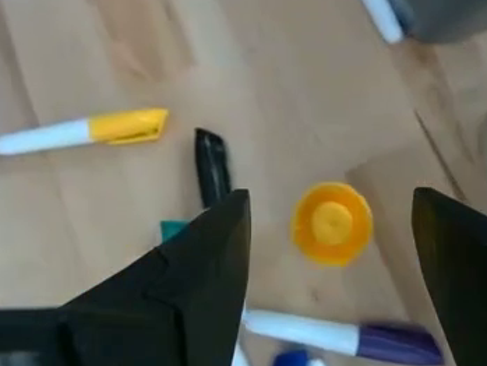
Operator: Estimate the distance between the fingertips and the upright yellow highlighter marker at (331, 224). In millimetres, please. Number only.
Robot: 11
